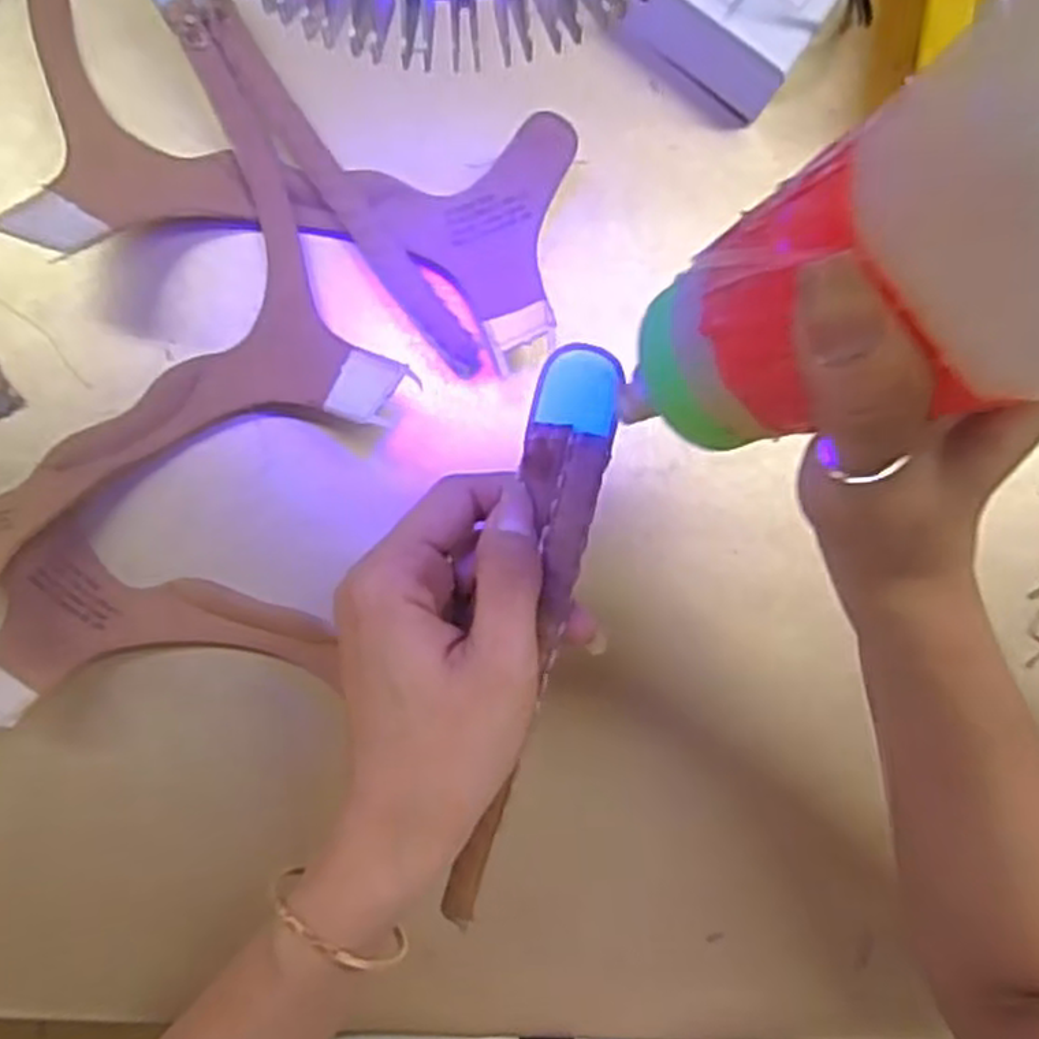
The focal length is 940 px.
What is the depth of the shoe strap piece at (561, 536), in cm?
30.2
